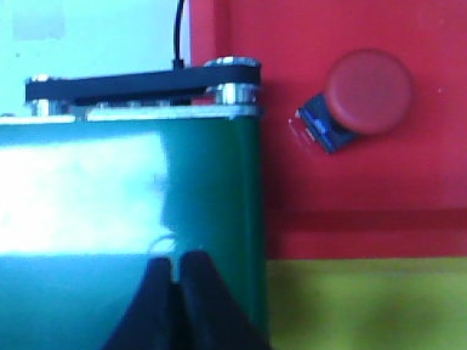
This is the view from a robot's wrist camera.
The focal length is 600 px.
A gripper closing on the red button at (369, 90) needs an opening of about 3.7 centimetres.
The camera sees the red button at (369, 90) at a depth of 25.8 centimetres.
